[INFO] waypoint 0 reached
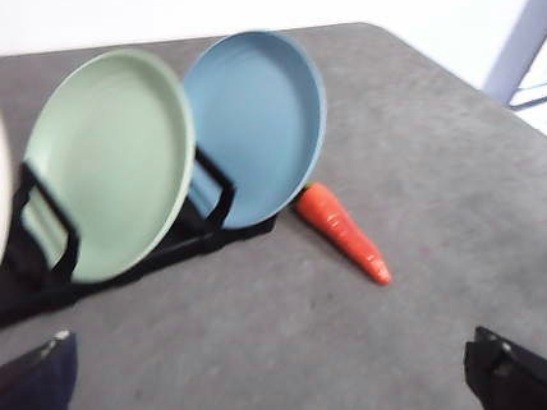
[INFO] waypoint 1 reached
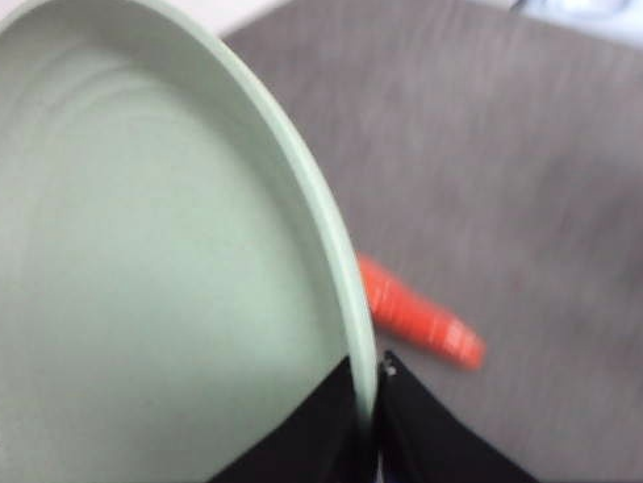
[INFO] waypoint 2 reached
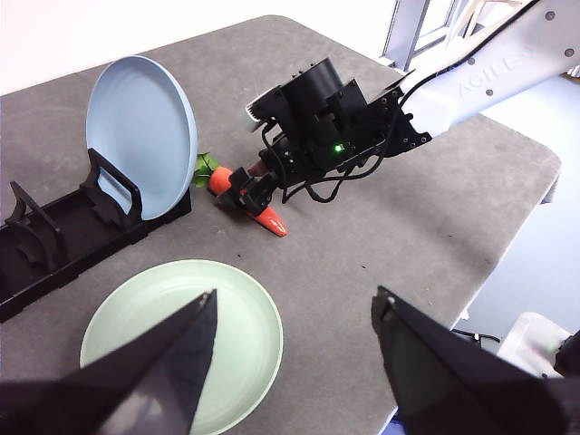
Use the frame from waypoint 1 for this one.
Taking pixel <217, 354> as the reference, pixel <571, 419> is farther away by 9.7 in.
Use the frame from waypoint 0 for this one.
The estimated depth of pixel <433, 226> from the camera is 27.7 in.
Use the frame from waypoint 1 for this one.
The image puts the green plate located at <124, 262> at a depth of 7.1 in.
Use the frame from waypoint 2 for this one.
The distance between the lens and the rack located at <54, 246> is 19.2 in.
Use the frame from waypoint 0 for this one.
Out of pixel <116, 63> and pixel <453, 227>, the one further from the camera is pixel <453, 227>.
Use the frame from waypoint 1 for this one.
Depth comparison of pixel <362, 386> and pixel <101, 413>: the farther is pixel <101, 413>.
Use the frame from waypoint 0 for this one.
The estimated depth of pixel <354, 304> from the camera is 22.4 in.
